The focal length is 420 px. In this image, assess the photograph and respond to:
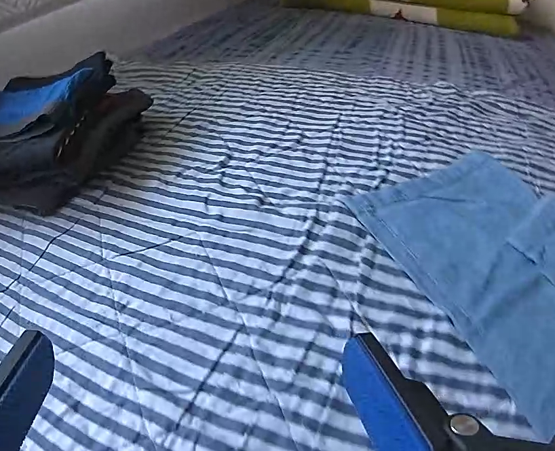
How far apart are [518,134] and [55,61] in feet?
3.07

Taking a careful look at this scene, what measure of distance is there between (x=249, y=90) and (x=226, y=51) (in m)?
0.32

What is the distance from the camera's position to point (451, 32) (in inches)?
45.84

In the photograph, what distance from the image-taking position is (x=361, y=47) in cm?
98.9

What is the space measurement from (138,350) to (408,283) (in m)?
0.25

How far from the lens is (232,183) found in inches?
19.98

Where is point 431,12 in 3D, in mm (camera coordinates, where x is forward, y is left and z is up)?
(1203, -546, 695)

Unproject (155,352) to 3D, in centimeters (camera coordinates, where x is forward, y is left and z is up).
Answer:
(32.2, 9.9, -10.6)

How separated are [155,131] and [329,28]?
776 millimetres

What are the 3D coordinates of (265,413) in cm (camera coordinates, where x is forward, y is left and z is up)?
(28.1, 0.4, -13.6)

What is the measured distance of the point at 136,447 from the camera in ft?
0.84

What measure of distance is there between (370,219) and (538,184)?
0.874 feet

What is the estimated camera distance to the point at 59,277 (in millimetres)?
386

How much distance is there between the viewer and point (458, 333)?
0.33 m

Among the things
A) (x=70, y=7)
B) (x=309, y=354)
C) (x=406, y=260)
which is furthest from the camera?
(x=70, y=7)

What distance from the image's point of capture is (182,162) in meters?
0.55

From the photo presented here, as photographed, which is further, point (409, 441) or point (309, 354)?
point (309, 354)

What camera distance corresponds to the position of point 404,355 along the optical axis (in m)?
0.32

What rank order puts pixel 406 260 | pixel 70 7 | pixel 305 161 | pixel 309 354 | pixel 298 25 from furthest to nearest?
pixel 298 25 > pixel 70 7 > pixel 305 161 > pixel 406 260 > pixel 309 354

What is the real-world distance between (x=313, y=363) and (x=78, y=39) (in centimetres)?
89.6

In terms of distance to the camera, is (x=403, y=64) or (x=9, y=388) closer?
(x=9, y=388)

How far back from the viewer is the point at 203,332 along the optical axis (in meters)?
0.34
